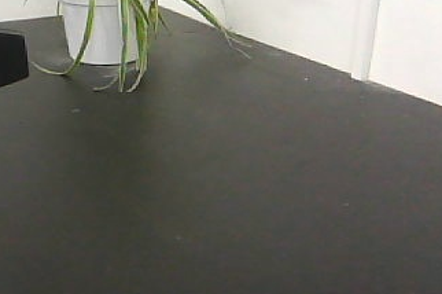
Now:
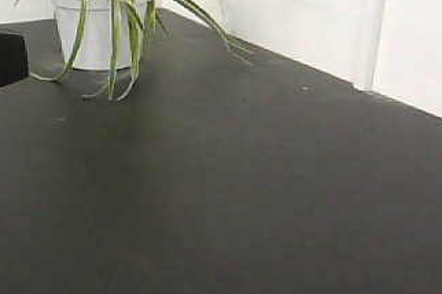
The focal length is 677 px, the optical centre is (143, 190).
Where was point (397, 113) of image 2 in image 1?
[395, 101]
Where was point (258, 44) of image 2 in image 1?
[255, 39]
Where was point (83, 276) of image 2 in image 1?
[119, 251]
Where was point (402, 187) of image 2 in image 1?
[408, 167]
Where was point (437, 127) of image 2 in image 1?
[433, 113]
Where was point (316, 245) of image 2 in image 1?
[334, 219]
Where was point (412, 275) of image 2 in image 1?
[426, 244]
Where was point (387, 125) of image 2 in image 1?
[387, 112]
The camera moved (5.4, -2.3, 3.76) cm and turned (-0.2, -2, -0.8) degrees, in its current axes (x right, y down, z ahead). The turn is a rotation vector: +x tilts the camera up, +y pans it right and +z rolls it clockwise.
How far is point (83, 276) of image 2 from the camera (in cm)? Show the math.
In image 1: (119, 251)
Lens distortion: small
With the camera's turn undone = (119, 251) rotated by (0.2, 2, 0.8) degrees = (142, 248)
Shift in x = 142 - 83 = 59 px
Pixels from centre = 142 - 143 = -1 px
Depth = (focal length · move right - pixels from centre · move ahead) / shift = (677 · 5.4 - (-1) · 3.76) / 59 = (3655.8 - (-3.76)) / 59 = 3659.56 / 59 = 62.0 cm
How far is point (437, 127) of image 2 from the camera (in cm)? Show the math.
In image 1: (433, 113)
Lens distortion: small
With the camera's turn undone = (433, 113) rotated by (0.2, 2, 0.8) degrees = (463, 114)
Shift in x = 463 - 437 = 26 px
Pixels from centre = 463 - 143 = 320 px
Depth = (focal length · move right - pixels from centre · move ahead) / shift = (677 · 5.4 - 320 · 3.76) / 26 = (3655.8 - 1203.2) / 26 = 2452.6 / 26 = 94.3 cm
